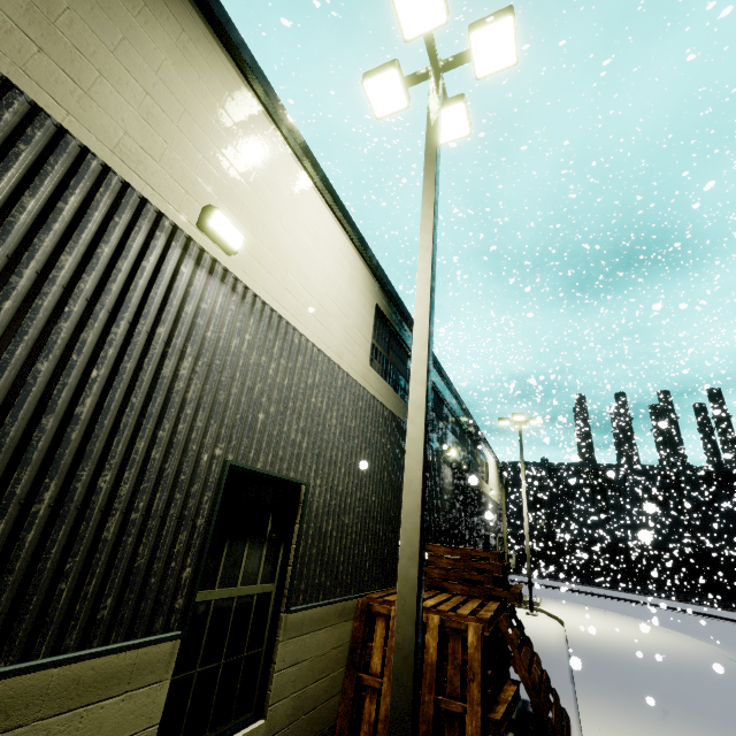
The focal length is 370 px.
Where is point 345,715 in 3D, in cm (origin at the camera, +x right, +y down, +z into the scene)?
(-32, 491, 520)

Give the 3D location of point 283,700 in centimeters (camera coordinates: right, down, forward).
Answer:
(-99, 391, 432)

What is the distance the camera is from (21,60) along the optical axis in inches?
99.3

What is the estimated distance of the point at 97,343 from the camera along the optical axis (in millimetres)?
2812

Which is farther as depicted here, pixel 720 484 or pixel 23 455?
pixel 720 484

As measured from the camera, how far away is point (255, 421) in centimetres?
429

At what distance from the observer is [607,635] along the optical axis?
46.4ft

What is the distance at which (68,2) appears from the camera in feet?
9.27

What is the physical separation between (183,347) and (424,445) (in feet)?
8.08

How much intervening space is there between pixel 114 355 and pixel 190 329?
773mm

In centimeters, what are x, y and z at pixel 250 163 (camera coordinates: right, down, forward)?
(-147, -254, 457)

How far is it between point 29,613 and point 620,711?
32.4ft

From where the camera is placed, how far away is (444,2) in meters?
5.21

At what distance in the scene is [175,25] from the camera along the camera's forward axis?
3.72 m

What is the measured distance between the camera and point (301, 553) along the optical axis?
4.87 m

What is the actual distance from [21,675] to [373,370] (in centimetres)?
595

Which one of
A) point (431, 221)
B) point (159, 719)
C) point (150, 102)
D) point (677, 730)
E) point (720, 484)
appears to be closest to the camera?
point (159, 719)

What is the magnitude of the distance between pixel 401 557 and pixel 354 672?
377cm

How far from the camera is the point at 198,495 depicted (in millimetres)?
3510

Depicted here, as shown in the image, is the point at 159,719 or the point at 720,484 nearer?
the point at 159,719

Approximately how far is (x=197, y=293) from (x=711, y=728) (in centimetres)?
1137

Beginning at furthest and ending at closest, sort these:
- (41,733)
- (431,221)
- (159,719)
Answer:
(431,221)
(159,719)
(41,733)

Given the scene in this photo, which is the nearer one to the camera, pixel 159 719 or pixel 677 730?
pixel 159 719
